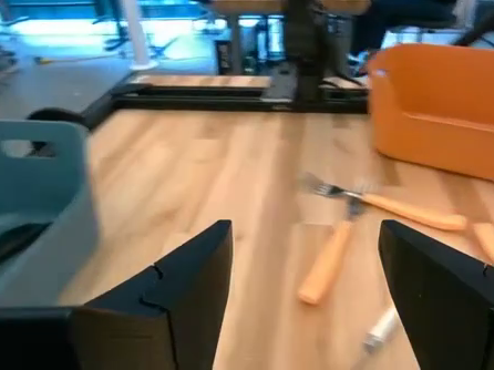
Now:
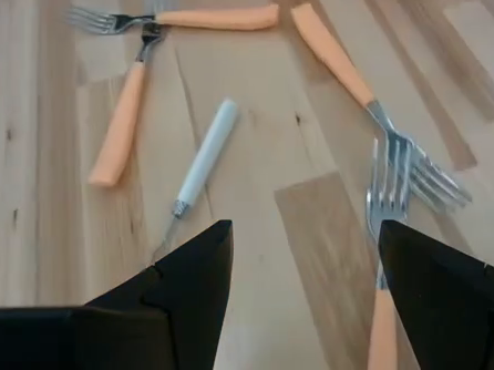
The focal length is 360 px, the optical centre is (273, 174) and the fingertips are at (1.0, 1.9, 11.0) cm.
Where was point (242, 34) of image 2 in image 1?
[429, 229]
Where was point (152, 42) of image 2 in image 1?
[356, 211]
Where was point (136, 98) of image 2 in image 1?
[342, 245]
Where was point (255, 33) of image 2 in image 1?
[440, 231]
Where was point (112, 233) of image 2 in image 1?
[305, 342]
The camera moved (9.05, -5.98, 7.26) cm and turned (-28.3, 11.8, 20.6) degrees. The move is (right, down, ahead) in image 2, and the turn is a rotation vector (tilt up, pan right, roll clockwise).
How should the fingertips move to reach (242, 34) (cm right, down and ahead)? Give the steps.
Match in image 1: (429, 229)
Lens distortion: small
With the camera's turn undone = (429, 229) rotated by (28.3, -11.8, -20.6) degrees = (333, 3)
Parallax in x = 333 − 242 = 91 px
Pixels from centre = 333 − 273 = 60 px
Depth = (focal length × move right − pixels from centre × move ahead) / parallax = (360 × 9.05 − 60 × 7.26) / 91 = (3258 − 435.6) / 91 = 2822.4 / 91 = 31.0 cm
Right of the camera = (x − centre x) × depth / focal length = (242 − 273) × 31.0 / 360 = -2.7 cm
Down from the camera = (y − centre y) × depth / focal length = (34 − 174) × 31.0 / 360 = -12.1 cm
Offset = (right, down, depth) − fingertips = (-2.7, -12.1, 31.0) − (1.0, 1.9, 11.0) = (-3.7, -14.0, 20.0) cm
Between the fingers? no
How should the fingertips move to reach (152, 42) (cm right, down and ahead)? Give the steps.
Match in image 1: (356, 211)
Lens distortion: small
With the camera's turn undone = (356, 211) rotated by (28.3, -11.8, -20.6) degrees = (259, 9)
Parallax in x = 259 − 152 = 107 px
Pixels from centre = 259 − 273 = -14 px
Depth = (focal length × move right − pixels from centre × move ahead) / parallax = (360 × 9.05 − (-14) × 7.26) / 107 = (3258 − (-101.64)) / 107 = 3359.64 / 107 = 31.4 cm
Right of the camera ≈ -10.7 cm
Down from the camera ≈ -11.6 cm
Offset = (right, down, depth) − fingertips = (-10.7, -11.6, 31.4) − (1.0, 1.9, 11.0) = (-11.7, -13.5, 20.4) cm
Between the fingers? no
